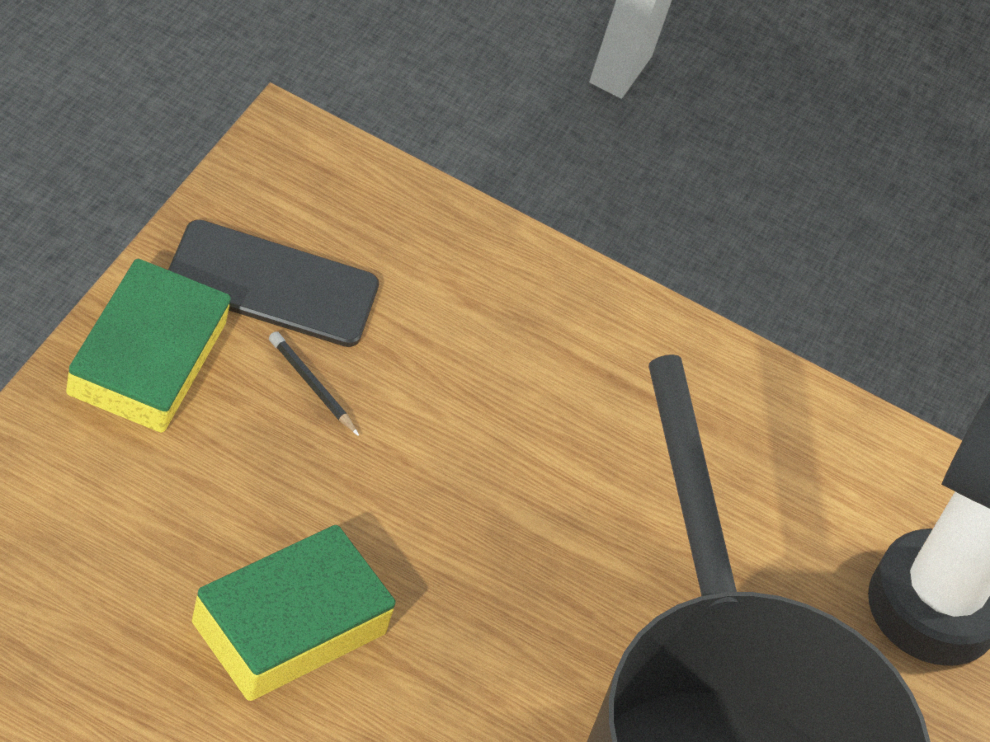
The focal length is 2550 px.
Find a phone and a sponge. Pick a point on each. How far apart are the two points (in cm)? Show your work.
Phone: pixel (278, 282), depth ≈ 179.6 cm
Sponge: pixel (148, 345), depth ≈ 171.1 cm
Offset in the image plane ≈ 9.2 cm
Depth offset = 179.6 - 171.1 = 8.5 cm
Distance = √(offset in the image plane² + depth offset²) = √(9.2² + 8.5²) = 12.5 cm
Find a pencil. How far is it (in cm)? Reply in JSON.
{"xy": [311, 380], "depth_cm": 174.8}
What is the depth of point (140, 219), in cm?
290.7
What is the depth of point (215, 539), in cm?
166.1
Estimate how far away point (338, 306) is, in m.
1.794
